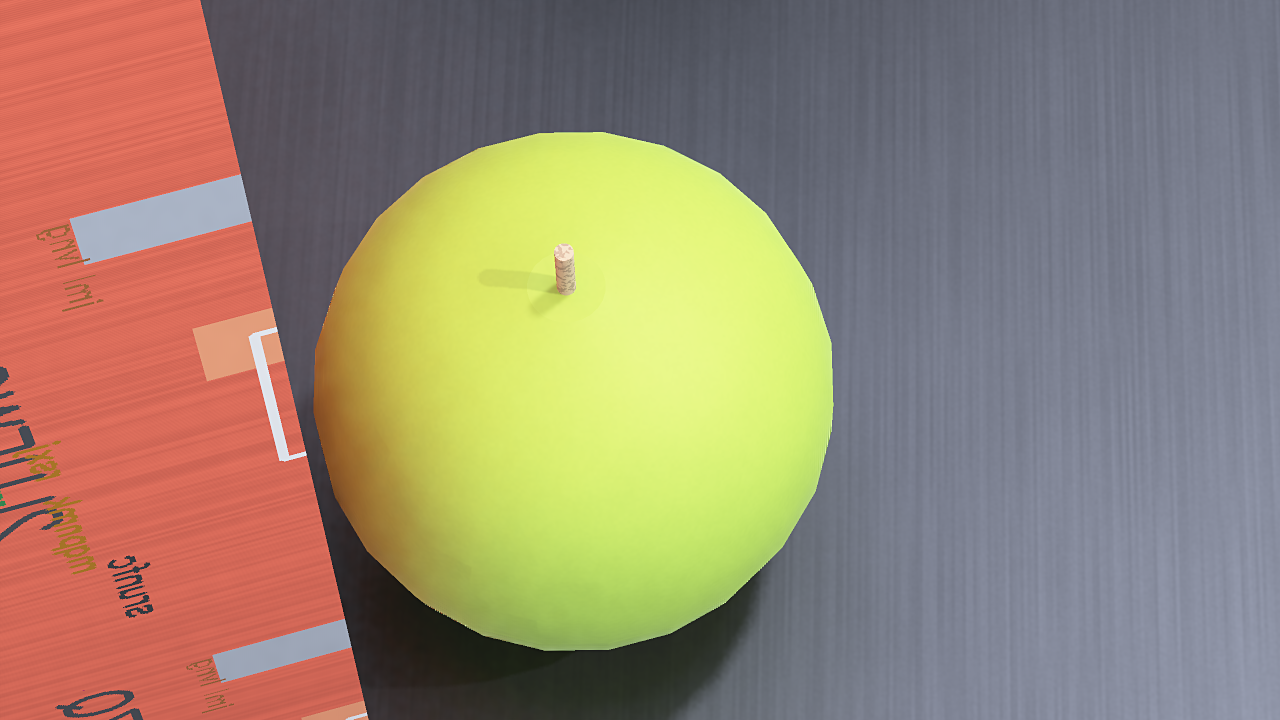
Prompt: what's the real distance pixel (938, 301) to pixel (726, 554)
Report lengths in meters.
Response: 0.077 m

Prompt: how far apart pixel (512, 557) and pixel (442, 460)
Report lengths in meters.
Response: 0.016 m

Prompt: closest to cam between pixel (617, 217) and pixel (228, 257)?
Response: pixel (228, 257)

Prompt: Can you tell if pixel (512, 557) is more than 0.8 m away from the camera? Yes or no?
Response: no

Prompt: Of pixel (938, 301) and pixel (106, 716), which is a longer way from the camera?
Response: pixel (938, 301)

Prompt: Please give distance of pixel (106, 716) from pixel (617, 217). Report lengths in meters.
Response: 0.092 m

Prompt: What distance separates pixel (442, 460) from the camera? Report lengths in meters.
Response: 0.510 m

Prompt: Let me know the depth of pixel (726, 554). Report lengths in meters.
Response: 0.520 m

